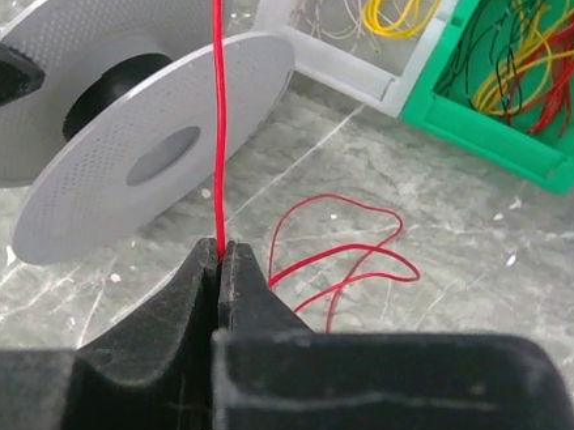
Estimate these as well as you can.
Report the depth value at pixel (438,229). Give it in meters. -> Pixel (438,229) sits about 0.422 m away.
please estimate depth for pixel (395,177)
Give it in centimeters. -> It's roughly 42.8 cm from the lens.
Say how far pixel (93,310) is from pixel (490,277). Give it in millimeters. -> Looks like 295 mm.
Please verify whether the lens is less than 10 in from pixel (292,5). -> no
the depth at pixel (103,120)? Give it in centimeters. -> 24.9 cm or so.
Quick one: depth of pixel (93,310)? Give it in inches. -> 16.9 in, roughly.
